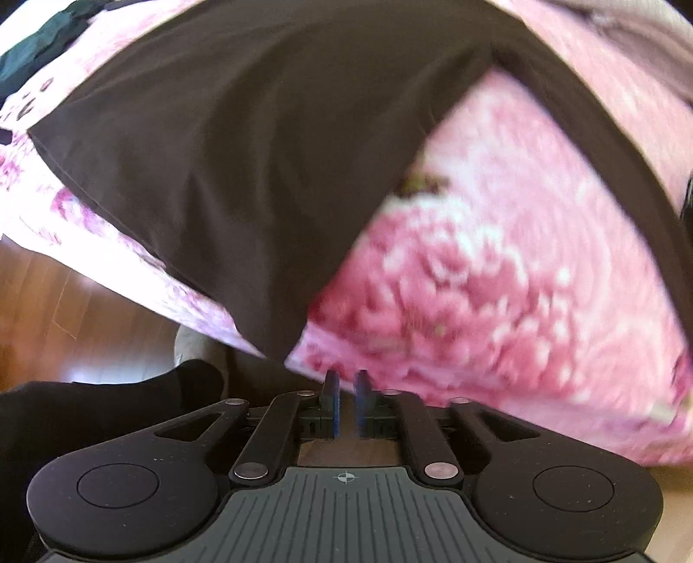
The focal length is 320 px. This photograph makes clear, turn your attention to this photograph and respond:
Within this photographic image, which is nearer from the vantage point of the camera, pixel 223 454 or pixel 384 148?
pixel 223 454

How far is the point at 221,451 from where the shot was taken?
0.221 ft

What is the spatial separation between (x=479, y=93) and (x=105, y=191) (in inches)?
14.13

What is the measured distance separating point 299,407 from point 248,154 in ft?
0.627

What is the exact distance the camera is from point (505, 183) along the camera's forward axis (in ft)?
0.703

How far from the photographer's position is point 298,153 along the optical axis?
8.44 inches

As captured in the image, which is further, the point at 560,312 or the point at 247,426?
the point at 560,312

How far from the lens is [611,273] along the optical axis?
19.6cm

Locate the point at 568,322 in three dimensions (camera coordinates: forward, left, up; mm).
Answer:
(186, -162, -14)

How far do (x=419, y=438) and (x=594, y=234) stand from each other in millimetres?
255

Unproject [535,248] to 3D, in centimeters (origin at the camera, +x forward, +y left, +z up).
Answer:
(20.0, -14.2, 3.9)

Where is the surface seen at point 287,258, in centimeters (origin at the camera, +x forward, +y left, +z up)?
(20.3, 3.2, 2.8)

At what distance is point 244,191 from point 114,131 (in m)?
0.173

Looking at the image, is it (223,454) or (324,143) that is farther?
(324,143)

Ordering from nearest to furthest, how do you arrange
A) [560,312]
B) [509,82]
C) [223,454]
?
[223,454] → [560,312] → [509,82]

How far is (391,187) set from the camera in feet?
0.687

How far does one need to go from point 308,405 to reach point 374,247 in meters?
0.130

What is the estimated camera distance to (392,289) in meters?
0.199

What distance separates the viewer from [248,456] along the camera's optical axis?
61mm

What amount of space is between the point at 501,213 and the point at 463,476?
8.05 inches

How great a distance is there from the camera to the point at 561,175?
0.221 m

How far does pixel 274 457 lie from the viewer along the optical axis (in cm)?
6.2

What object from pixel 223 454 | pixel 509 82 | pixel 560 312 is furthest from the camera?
pixel 509 82
